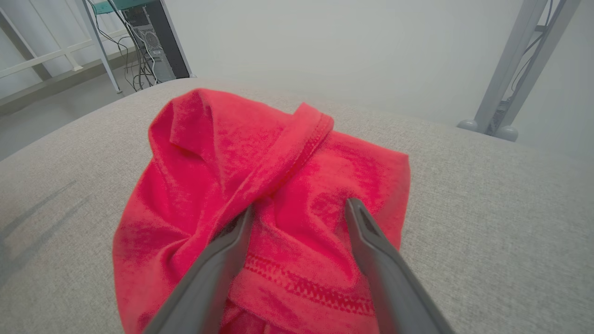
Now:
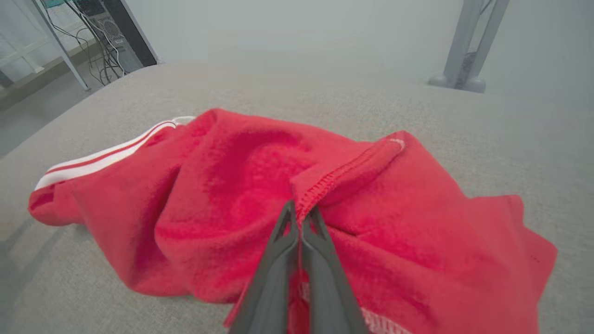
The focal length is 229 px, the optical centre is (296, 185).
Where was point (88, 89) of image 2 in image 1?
[120, 92]
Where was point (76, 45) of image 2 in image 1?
[116, 51]
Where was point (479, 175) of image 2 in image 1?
[535, 238]
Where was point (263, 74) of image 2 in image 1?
[295, 99]
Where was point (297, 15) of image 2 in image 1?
[332, 47]
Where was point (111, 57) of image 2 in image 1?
[147, 65]
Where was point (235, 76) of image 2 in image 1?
[266, 97]
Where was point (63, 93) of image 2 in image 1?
[96, 92]
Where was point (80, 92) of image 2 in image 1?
[112, 93]
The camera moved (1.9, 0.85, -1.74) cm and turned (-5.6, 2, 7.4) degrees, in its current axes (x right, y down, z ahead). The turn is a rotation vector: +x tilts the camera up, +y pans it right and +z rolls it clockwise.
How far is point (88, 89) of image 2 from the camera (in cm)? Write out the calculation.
Same point in image 1: (120, 92)
Lens distortion: too large to triangulate
Depth: about 162.2 cm
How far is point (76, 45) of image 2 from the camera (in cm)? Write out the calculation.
Same point in image 1: (116, 51)
Lens distortion: too large to triangulate
Depth: about 162.4 cm
